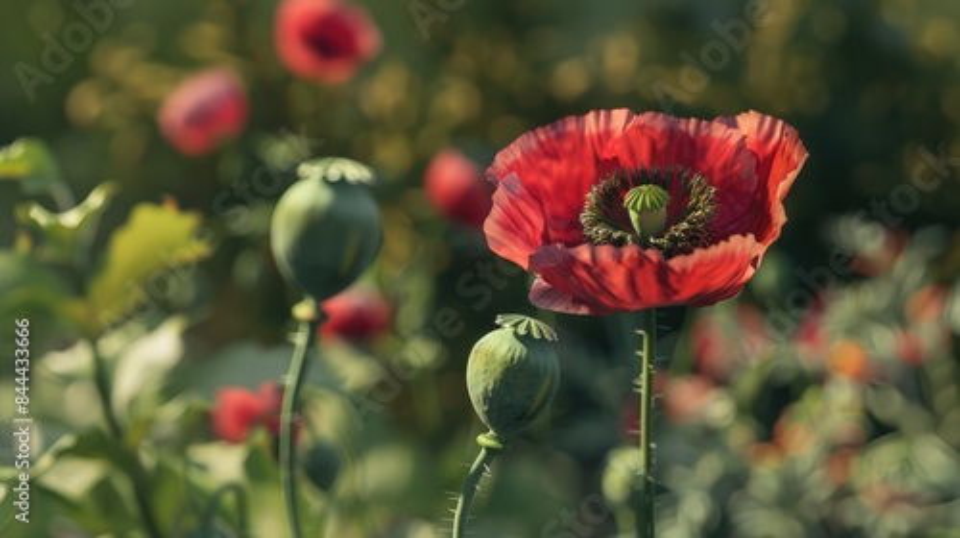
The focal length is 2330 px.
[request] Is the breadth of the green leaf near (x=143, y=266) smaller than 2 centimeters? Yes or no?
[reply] no
